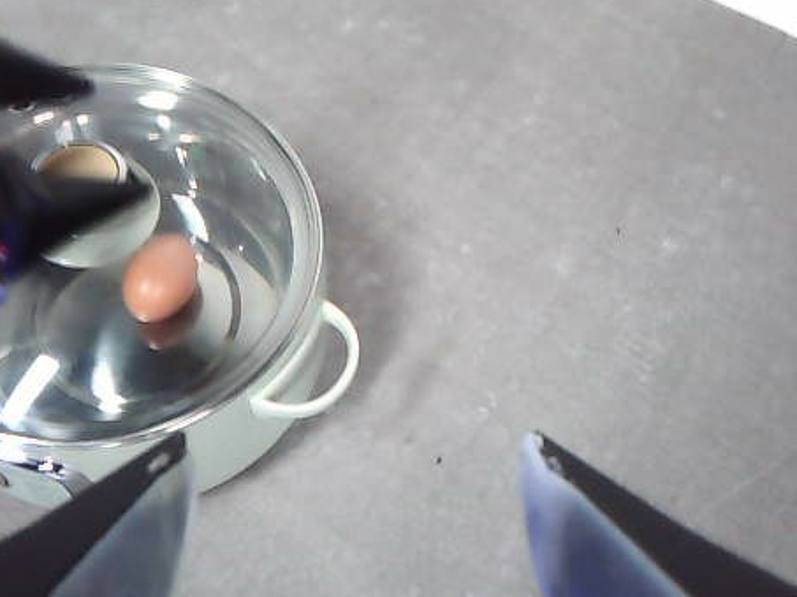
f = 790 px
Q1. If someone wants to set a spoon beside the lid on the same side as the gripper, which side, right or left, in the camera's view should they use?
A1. Right

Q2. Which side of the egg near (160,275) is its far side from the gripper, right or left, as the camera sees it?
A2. Left

